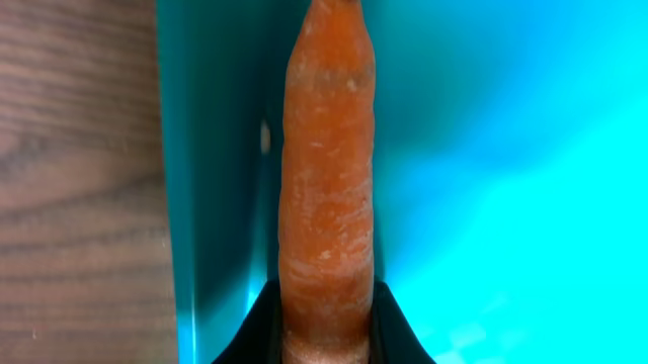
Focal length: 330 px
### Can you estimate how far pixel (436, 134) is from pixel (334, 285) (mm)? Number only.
44

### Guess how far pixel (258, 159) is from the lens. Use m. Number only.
0.082

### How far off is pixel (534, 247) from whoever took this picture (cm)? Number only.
9.5

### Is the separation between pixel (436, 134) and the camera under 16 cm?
Yes

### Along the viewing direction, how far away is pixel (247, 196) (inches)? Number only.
3.3

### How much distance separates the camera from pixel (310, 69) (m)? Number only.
0.064

